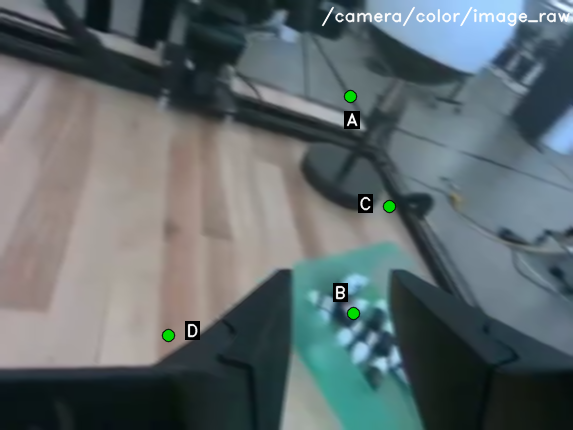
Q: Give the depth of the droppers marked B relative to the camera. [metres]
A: Approximately 0.443 metres.
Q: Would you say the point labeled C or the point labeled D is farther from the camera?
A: The point labeled C lies farther out.
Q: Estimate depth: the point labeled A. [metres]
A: Somewhere near 3.581 metres.
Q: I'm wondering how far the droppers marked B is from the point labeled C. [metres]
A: Roughly 0.306 metres.
